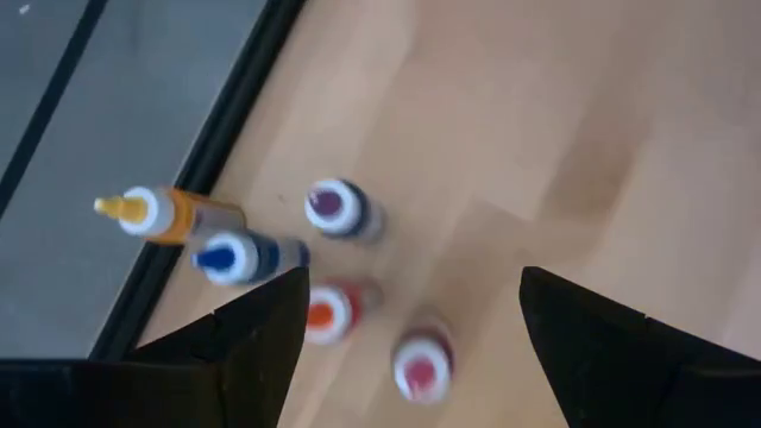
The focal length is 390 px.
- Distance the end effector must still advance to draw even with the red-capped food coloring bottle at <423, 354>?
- Approx. 2.3in.
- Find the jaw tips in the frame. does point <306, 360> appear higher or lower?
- Lower.
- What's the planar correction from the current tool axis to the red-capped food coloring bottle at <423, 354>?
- Right by 0.4in, then down by 2.9in.
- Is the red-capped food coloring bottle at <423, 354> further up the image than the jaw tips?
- No.
